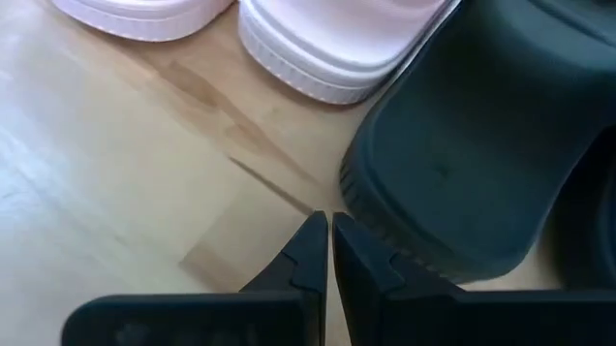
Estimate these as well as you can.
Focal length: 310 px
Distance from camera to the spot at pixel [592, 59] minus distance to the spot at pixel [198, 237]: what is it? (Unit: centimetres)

4.0

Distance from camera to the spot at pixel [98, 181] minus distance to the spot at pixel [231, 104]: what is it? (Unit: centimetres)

-2.4

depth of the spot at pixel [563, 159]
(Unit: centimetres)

13.7

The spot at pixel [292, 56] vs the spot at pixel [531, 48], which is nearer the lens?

spot at pixel [292, 56]

